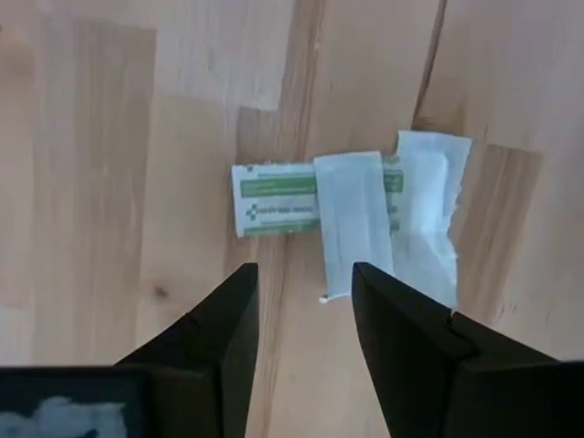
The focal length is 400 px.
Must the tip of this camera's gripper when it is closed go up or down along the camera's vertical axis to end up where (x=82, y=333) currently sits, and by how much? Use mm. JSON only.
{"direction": "down", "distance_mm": 29}

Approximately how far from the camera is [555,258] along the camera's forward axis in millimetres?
139

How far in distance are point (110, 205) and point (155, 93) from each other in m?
0.045

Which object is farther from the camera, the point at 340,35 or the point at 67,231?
the point at 67,231

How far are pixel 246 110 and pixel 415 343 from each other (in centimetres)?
9.2

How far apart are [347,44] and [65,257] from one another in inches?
5.13

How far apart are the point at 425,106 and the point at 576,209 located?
0.062m

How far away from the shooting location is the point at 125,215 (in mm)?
145

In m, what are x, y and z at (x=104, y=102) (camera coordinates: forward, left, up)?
(0.136, 0.066, 0.041)

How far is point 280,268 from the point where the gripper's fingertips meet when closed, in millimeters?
39

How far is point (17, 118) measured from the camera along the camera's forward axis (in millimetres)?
139

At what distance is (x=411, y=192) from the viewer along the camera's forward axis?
13.2 cm

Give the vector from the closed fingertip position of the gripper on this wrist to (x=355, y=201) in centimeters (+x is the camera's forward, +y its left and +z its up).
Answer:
(2.2, -1.4, 2.4)

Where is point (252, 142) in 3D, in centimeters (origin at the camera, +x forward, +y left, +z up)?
(13.6, 1.4, 2.6)

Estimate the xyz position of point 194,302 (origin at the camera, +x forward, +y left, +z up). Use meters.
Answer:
(0.152, 0.038, -0.032)

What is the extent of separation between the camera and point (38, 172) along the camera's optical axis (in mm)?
143

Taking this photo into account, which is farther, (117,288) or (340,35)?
(117,288)

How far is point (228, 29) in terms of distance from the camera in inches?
5.03

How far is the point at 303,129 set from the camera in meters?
0.134

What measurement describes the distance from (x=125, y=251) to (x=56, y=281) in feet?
0.110

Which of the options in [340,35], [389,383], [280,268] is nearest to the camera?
[389,383]

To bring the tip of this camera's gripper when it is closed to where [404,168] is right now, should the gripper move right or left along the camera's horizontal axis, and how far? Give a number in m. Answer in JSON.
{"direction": "right", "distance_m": 0.031}

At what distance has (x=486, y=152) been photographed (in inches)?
5.19

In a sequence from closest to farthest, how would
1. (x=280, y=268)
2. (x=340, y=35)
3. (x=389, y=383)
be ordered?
(x=389, y=383), (x=340, y=35), (x=280, y=268)

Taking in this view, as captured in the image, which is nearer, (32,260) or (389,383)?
(389,383)

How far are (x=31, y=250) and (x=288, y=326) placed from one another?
10.6 cm

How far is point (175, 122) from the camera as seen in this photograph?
0.447ft
